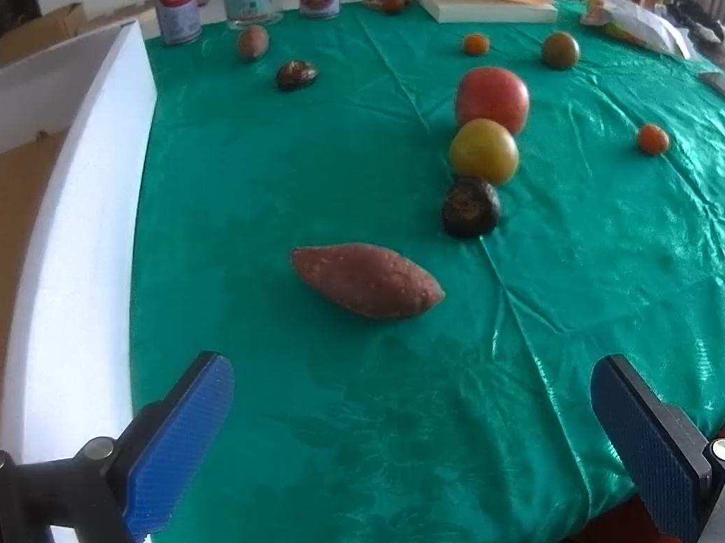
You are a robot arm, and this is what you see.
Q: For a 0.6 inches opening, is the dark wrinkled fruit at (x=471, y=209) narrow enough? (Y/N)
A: N
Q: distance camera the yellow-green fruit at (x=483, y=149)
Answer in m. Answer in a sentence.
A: Measured from the camera, the yellow-green fruit at (x=483, y=149) is 0.308 meters away.
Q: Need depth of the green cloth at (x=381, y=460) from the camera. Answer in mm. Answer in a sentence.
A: In this image, the depth of the green cloth at (x=381, y=460) is roughly 197 millimeters.
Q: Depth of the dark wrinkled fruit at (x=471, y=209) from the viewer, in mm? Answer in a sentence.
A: The dark wrinkled fruit at (x=471, y=209) sits 290 millimeters from the camera.
